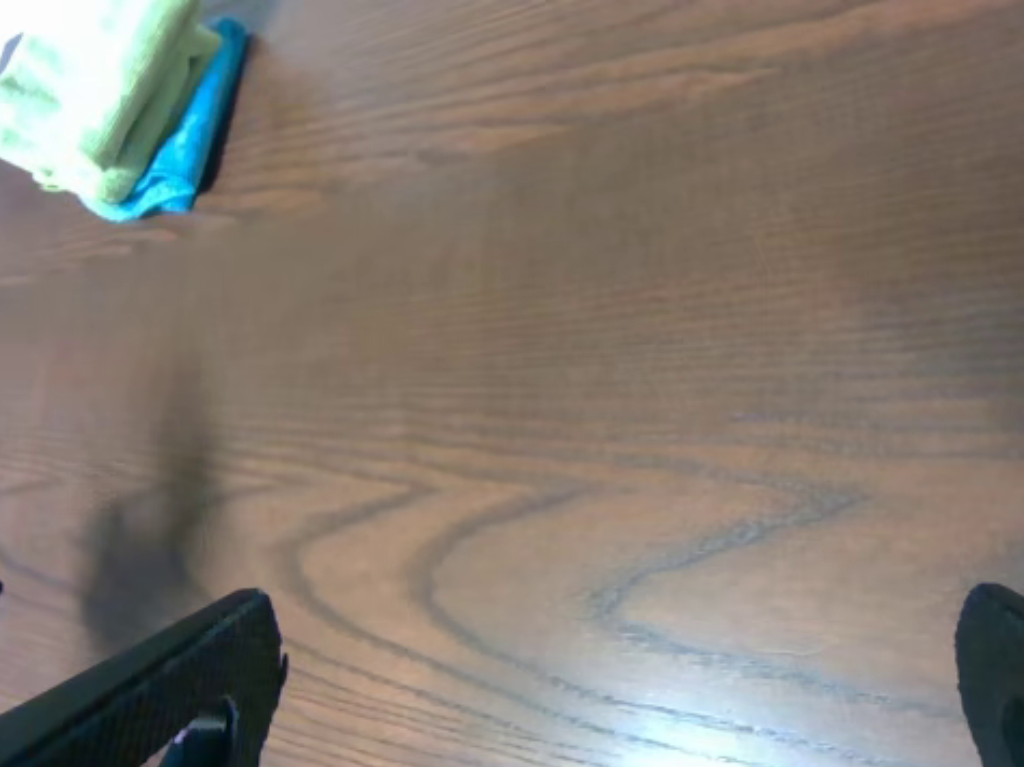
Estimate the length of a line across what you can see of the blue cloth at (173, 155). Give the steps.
Actual size: about 14.5 cm
Edges: (126, 220), (240, 65)
Size in pixels = sqrt((240 - 126)^2 + (220 - 65)^2) = 192 px
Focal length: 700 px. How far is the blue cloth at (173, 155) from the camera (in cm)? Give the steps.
Distance from the camera = focal length * actual size / size in pixels = 700 * 14.5 / 192 = 52.9 cm
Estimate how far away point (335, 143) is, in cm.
44.3
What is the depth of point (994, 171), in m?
0.24
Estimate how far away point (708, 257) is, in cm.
29.1
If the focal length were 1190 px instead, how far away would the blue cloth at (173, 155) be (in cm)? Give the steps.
Distance from the camera = focal length * actual size / size in pixels = 1190 * 14.5 / 192 = 89.9 cm
